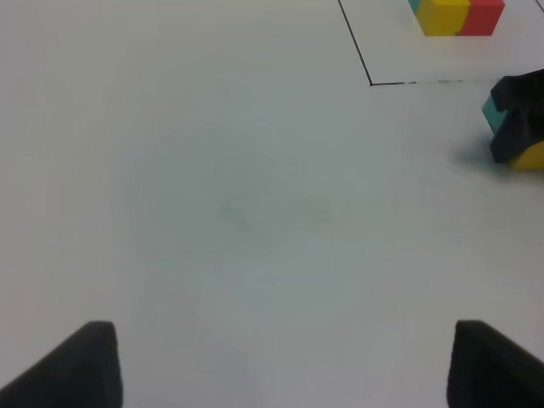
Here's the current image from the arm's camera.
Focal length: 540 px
How far is the point at <148, 273> from where the picture was taken?
38.4 cm

How far is the point at <236, 299> from where the picture was taken?
37.6 cm

How far is the point at <260, 217> from where the picture was taken?
42.0 cm

